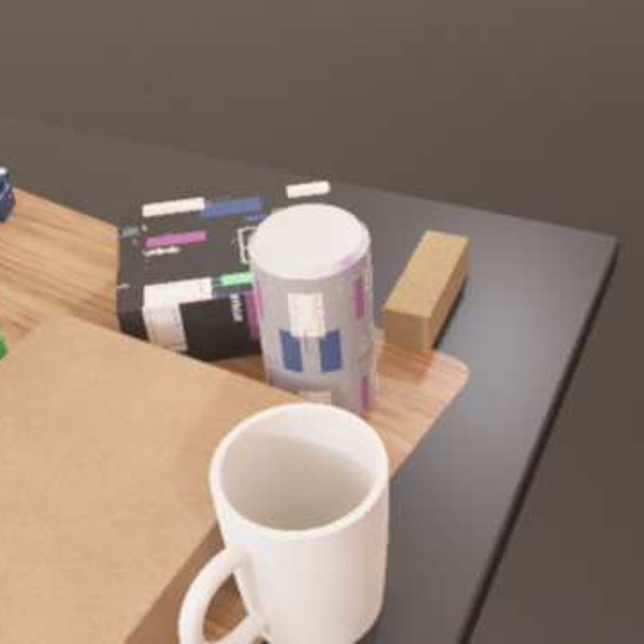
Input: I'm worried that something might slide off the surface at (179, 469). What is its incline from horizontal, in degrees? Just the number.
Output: 0
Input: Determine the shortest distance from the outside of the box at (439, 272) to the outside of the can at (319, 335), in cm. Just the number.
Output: 3
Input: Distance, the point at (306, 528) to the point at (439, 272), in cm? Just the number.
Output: 21
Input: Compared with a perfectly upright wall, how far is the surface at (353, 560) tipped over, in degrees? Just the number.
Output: 2
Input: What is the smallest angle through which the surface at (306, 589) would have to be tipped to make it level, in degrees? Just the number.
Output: 87
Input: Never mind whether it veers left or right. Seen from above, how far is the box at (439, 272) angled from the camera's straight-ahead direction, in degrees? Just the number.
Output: 26
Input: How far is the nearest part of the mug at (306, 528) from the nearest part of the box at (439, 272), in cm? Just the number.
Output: 15
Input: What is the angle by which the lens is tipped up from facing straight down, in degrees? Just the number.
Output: 49
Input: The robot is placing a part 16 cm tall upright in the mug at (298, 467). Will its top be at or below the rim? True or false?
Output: False
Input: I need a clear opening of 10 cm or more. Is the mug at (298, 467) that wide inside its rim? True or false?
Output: False
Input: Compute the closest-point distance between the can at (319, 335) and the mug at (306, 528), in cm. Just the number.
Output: 7
